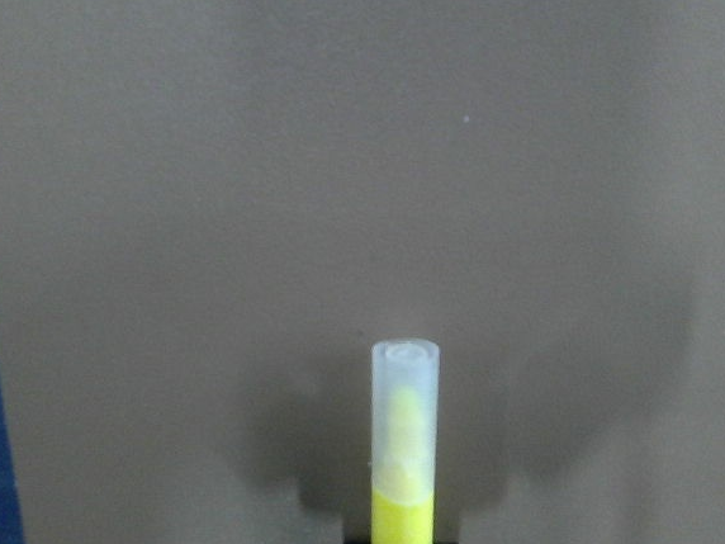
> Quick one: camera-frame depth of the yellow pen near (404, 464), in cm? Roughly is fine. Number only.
13
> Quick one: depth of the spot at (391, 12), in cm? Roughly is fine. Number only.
13
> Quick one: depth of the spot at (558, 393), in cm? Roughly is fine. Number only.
15
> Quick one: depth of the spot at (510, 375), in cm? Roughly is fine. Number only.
15
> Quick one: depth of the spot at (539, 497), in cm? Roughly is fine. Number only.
16
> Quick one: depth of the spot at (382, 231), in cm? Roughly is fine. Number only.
14
